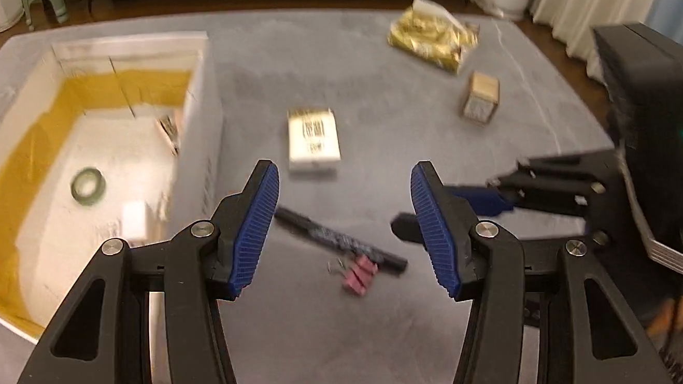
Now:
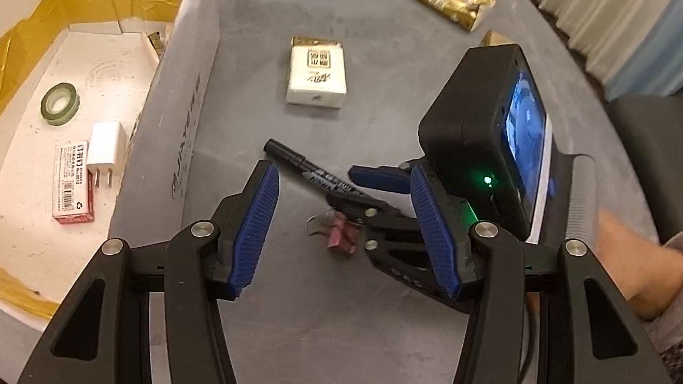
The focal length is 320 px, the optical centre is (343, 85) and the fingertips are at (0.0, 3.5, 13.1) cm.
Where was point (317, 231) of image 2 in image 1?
[326, 278]
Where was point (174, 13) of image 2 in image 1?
[180, 101]
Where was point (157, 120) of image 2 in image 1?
[180, 203]
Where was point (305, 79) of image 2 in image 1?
[303, 149]
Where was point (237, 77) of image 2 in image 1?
[243, 152]
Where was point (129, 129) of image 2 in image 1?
[154, 207]
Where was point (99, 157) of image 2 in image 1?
[132, 233]
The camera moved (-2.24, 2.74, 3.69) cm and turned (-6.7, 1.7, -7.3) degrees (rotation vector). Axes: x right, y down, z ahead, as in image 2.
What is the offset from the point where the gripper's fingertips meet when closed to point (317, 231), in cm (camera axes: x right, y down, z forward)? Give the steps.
Match in image 1: (326, 278)
Lens distortion: too large to triangulate
Depth ≈ 22.6 cm
Right of the camera ≈ -2.0 cm
Down from the camera ≈ 11.2 cm
From the fingertips = (right, down, depth) - fingertips = (-2.0, 11.2, 22.6) - (0.0, 3.5, 13.1) = (-2.0, 7.7, 9.5) cm
Between the fingers? no
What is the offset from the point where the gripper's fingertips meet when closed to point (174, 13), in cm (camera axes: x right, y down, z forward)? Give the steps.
Match in image 1: (180, 101)
Lens distortion: too large to triangulate
Depth ≈ 29.8 cm
Right of the camera ≈ -17.9 cm
Down from the camera ≈ -7.6 cm
From the fingertips = (right, down, depth) - fingertips = (-17.9, -7.6, 29.8) - (0.0, 3.5, 13.1) = (-17.9, -11.1, 16.7) cm
Between the fingers? no
